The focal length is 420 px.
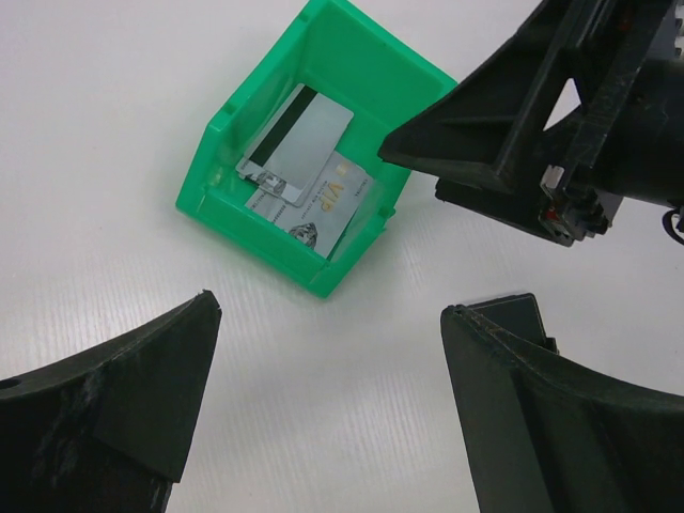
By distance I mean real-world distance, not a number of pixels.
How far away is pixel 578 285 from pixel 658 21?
11.57 inches

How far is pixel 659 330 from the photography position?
0.419 meters

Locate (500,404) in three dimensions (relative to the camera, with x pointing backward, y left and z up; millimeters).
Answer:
(-96, -36, -33)

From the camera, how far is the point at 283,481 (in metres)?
0.286

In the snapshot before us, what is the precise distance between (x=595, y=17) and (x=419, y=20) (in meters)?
0.298

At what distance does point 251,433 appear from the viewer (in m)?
0.287

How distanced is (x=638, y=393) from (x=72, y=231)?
1.042 feet

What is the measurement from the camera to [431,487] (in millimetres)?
316

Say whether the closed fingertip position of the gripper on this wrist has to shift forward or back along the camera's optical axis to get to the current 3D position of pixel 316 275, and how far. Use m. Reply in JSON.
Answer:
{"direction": "forward", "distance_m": 0.138}

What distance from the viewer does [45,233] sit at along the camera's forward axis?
0.902 feet

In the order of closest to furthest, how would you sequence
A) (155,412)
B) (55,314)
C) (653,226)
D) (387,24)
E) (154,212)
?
1. (155,412)
2. (55,314)
3. (154,212)
4. (387,24)
5. (653,226)

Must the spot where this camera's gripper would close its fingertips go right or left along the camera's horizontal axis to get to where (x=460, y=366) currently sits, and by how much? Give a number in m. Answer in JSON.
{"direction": "right", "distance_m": 0.042}

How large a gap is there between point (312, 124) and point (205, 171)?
115 mm

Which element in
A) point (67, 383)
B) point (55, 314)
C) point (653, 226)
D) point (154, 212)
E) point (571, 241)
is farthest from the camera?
point (653, 226)

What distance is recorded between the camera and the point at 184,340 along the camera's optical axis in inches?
4.99

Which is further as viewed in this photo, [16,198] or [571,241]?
[16,198]

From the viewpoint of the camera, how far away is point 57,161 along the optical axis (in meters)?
0.286

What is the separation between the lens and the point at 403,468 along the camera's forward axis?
31.3 cm

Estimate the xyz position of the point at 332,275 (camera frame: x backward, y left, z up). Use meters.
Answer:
(-0.283, 0.008, -0.009)

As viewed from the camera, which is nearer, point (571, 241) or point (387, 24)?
point (571, 241)

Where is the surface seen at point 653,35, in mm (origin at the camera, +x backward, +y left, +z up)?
(-151, -112, 82)

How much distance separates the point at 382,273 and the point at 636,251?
29.0 cm

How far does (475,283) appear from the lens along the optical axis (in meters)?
0.365

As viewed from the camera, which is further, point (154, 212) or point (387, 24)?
point (387, 24)

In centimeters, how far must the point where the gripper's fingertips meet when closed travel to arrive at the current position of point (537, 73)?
12.1

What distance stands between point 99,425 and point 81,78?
311 mm

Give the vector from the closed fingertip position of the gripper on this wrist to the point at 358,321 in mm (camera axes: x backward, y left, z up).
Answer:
(-178, -17, -28)
